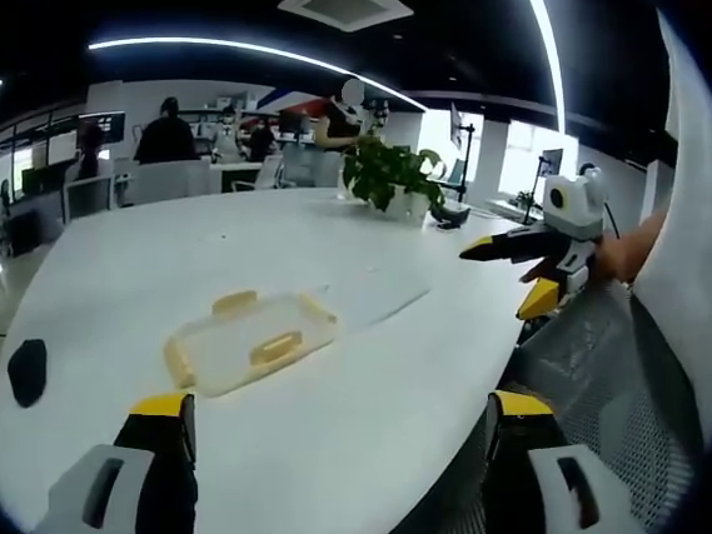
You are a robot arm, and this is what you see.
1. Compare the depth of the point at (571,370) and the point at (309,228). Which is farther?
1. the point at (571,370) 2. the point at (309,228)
2
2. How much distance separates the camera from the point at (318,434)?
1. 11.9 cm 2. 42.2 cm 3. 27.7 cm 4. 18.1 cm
4
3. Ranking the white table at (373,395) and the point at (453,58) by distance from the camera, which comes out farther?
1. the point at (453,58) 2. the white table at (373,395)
1
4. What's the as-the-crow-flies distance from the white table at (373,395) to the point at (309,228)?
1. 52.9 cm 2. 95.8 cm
1
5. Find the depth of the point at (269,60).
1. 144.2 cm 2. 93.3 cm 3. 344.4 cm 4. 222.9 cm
3
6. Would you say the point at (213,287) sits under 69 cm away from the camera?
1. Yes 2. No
1
